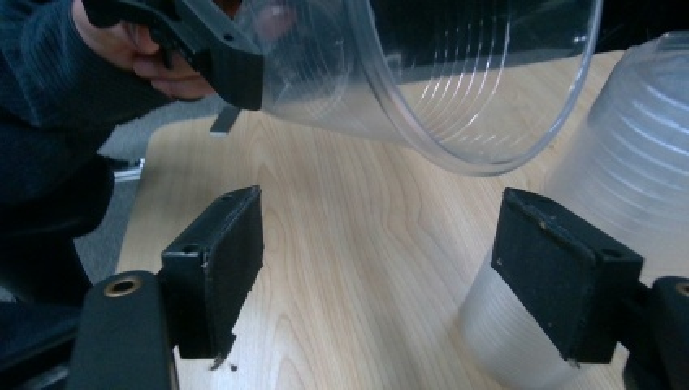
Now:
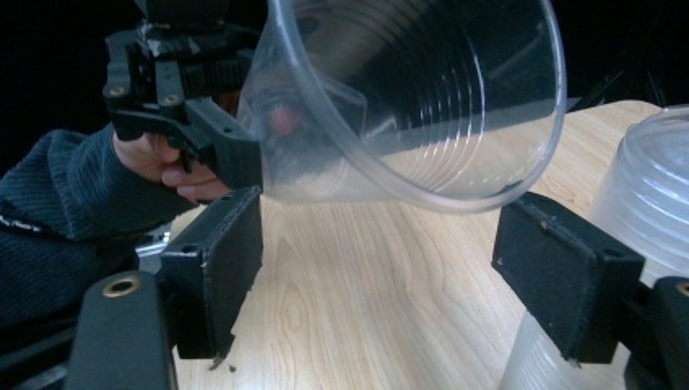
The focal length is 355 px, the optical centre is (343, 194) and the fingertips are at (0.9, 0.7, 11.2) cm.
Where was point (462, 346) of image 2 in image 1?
[430, 273]
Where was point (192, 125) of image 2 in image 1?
[183, 22]
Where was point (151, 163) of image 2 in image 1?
[122, 49]
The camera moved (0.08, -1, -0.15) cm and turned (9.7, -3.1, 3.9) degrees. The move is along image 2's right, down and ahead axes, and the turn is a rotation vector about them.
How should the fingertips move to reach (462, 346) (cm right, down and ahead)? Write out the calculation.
Same point in image 1: (430, 273)
Lens distortion: small, but there's too little parallax to triangulate reliably
Depth by eye ≈ 24.3 cm
Right of the camera = (x - centre x) * depth / focal length = (462 - 343) * 24.3 / 355 = 8.1 cm
Down from the camera = (y - centre y) * depth / focal length = (346 - 194) * 24.3 / 355 = 10.4 cm
From the fingertips = (right, down, depth) - fingertips = (8.1, 10.4, 24.3) - (0.9, 0.7, 11.2) = (7.2, 9.7, 13.1) cm
Would the fingertips close on that exact spot? no
